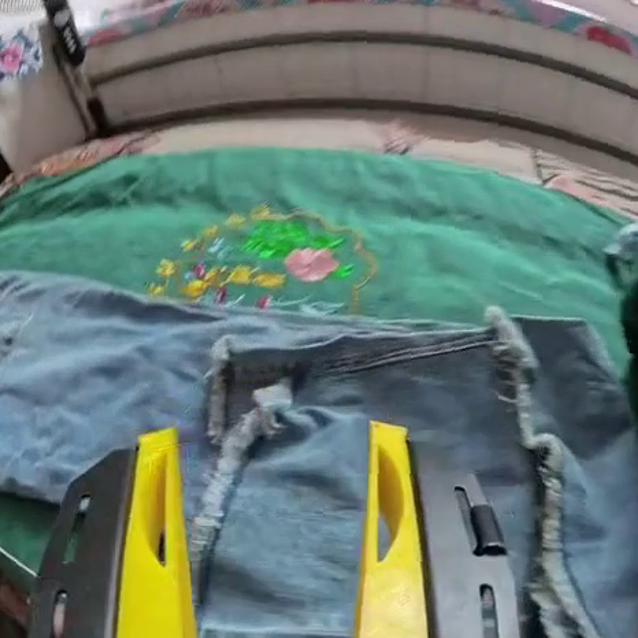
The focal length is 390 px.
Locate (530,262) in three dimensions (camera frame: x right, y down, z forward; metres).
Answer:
(0.292, -0.094, 0.510)

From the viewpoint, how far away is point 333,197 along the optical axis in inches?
25.19

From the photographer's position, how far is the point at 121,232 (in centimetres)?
66.0

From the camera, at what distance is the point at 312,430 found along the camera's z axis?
0.32m

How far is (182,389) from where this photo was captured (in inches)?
14.72

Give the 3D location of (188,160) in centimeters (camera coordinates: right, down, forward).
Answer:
(-27.0, -35.6, 80.5)

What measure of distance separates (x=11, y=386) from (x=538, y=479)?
1.871ft

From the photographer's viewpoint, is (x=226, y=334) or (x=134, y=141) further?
(x=134, y=141)

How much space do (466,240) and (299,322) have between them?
283 mm

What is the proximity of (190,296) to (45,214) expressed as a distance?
2.092 ft

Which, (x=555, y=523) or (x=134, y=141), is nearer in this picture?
(x=555, y=523)

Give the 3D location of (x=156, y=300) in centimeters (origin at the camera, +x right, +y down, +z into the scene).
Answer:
(-19.9, -3.1, 46.3)

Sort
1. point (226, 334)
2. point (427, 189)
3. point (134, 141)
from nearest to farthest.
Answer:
point (226, 334)
point (427, 189)
point (134, 141)

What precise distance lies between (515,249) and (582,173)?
452mm

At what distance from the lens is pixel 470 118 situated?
4.213 ft

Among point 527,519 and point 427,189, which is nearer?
point 527,519

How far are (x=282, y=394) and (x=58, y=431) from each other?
0.811 feet

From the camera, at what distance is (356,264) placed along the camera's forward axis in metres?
0.51

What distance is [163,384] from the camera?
382mm

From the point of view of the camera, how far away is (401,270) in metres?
0.50

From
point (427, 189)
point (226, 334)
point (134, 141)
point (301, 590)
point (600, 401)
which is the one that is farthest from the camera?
point (134, 141)

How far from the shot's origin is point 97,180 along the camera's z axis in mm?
839

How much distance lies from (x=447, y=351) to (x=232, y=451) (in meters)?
0.21
